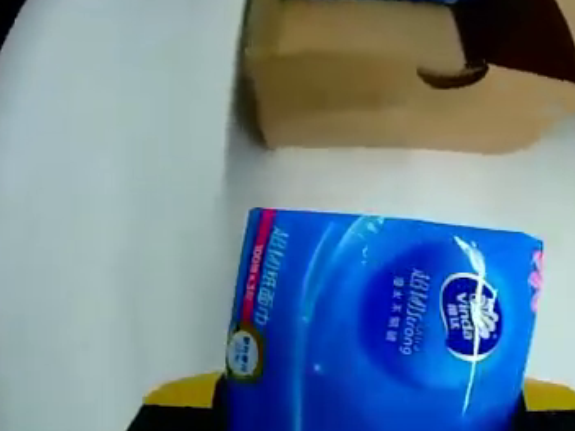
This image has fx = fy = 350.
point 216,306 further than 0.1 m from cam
yes
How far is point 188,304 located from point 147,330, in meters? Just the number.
0.033
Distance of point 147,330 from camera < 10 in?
yes
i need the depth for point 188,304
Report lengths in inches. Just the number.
7.6
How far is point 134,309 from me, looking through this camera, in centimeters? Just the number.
19.4
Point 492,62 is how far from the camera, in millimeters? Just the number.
185
